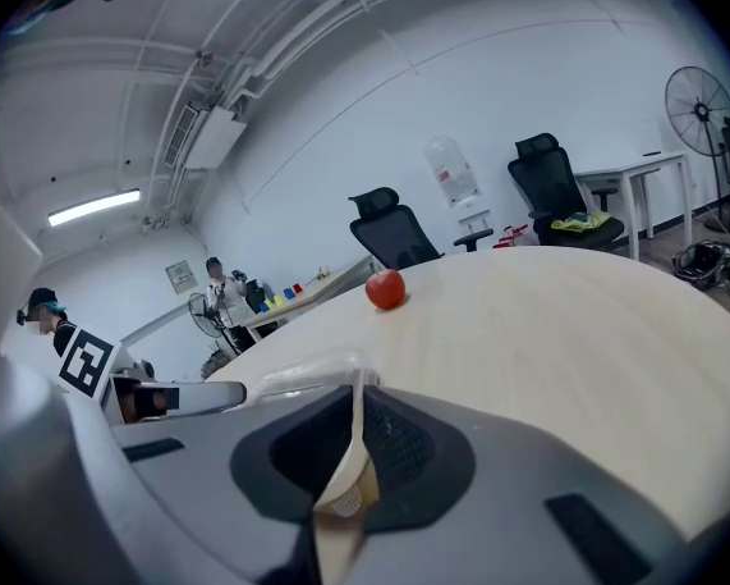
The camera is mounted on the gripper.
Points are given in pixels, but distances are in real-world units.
How far off is the spot at [221, 215] from the spot at [226, 359]?

250 cm

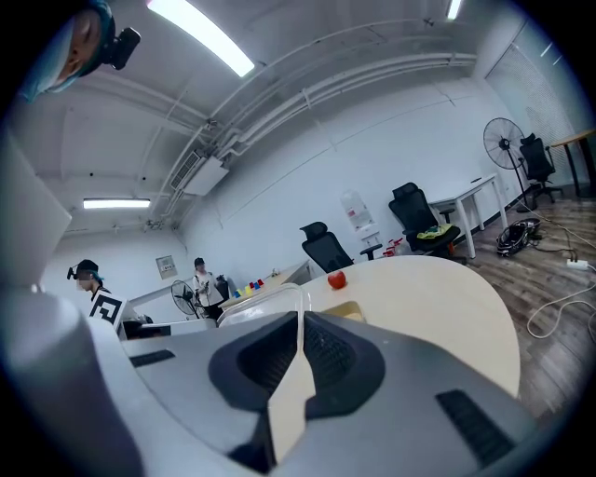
How far off is the spot at [264, 183] from the spot at [338, 187]?

129 cm

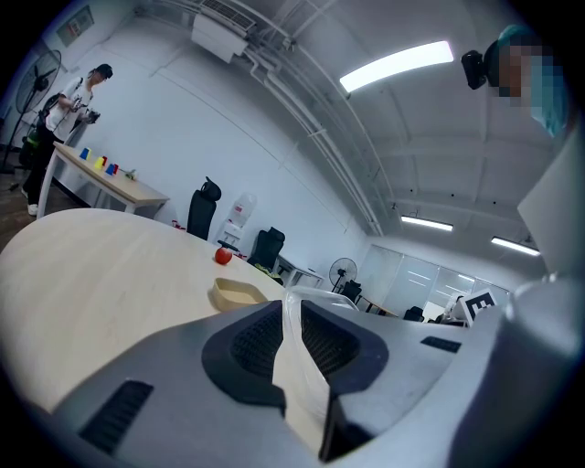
How far off is the spot at [386, 310] from the spot at [386, 304]?

70 cm

